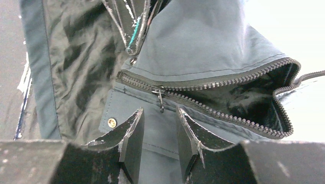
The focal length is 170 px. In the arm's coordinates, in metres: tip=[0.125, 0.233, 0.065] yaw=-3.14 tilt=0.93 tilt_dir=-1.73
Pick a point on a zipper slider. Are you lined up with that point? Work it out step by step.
Zipper slider: pixel (158, 92)
Spot straight below the gripper: (153, 108)
Offset right in the image ≈ 0.003 m
Offset up in the image ≈ 0.017 m
Image right, in the arm's axes = (cos(yaw), sin(yaw)) = (cos(-3.14), sin(-3.14)) = (-1.000, -0.002)
Image up, in the arm's axes = (-sin(yaw), cos(yaw)) = (0.002, -1.000)
Move = offset right × image right + offset up × image up = 0.003 × (-1.000, -0.002) + 0.017 × (0.002, -1.000) = (-0.003, -0.017) m
Goal = tip + move = (0.125, 0.233) + (-0.003, -0.017) = (0.122, 0.216) m
Distance to move = √((-0.003)² + (-0.017)²) = 0.017 m
Lined up (within 0.02 m)? 0.017 < 0.02, so yes
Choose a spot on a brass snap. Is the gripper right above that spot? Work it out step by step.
Brass snap: pixel (112, 122)
Spot straight below the gripper: (153, 108)
Offset right in the image ≈ -0.045 m
Offset up in the image ≈ -0.016 m
Image right, in the arm's axes = (cos(yaw), sin(yaw)) = (cos(-3.14), sin(-3.14)) = (-1.000, -0.002)
Image up, in the arm's axes = (-sin(yaw), cos(yaw)) = (0.002, -1.000)
Move = offset right × image right + offset up × image up = -0.045 × (-1.000, -0.002) + (-0.016) × (0.002, -1.000) = (0.045, 0.016) m
Goal = tip + move = (0.125, 0.233) + (0.045, 0.016) = (0.170, 0.249) m
Distance to move = √(0.045² + 0.016²) = 0.048 m
Lined up (within 0.02 m)? 0.048 ≥ 0.02, so no
